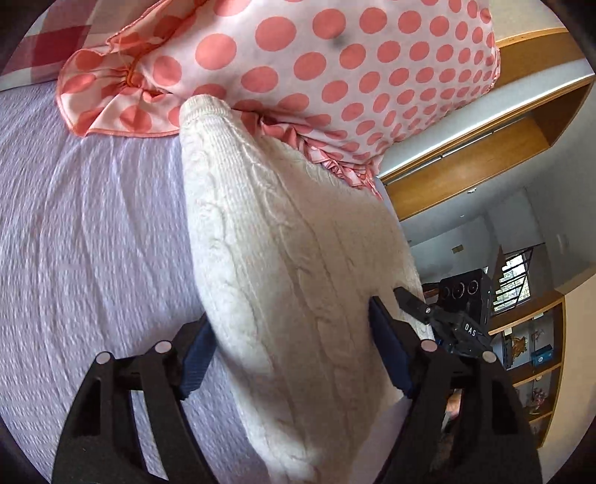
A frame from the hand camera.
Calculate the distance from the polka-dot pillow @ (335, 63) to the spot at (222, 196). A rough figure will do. The distance is about 15 centimeters.
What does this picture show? A two-fingered gripper is at a cream cable-knit item on a pale lavender sheet, next to a polka-dot pillow, with wooden shelves in the background.
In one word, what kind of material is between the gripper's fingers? Knit
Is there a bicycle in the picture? No, there isn't.
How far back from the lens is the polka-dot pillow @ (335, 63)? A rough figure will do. Maybe 14 centimeters.
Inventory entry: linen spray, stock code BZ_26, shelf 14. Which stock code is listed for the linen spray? BZ_26
